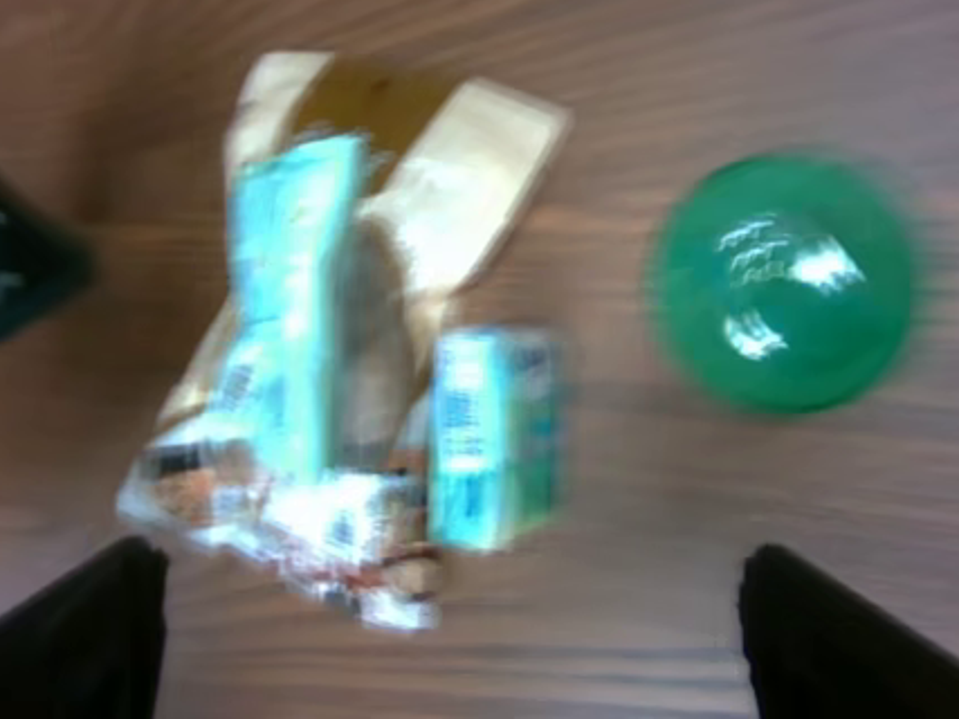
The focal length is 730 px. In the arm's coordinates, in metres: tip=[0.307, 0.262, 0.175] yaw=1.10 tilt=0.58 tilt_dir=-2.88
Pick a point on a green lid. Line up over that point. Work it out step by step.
Green lid: at (780, 261)
Going straight down, the gripper lands at: (681, 404)
Offset right in the image ~ 0.035 m
Offset up in the image ~ 0.047 m
Image right, in the arm's axes = (cos(yaw), sin(yaw)) = (cos(1.10), sin(1.10)) = (0.454, 0.891)
Image up, in the arm's axes = (-sin(yaw), cos(yaw)) = (-0.891, 0.454)
Move = offset right * image right + offset up * image up = 0.035 * (0.454, 0.891) + 0.047 * (-0.891, 0.454) = (-0.026, 0.053) m
Target = tip + move = (0.307, 0.262) + (-0.026, 0.053) = (0.281, 0.315) m
Length of the move = sqrt((-0.026)**2 + 0.053**2) = 0.059 m
Lined up before the move (within 0.02 m)? 0.059 >= 0.02, so no
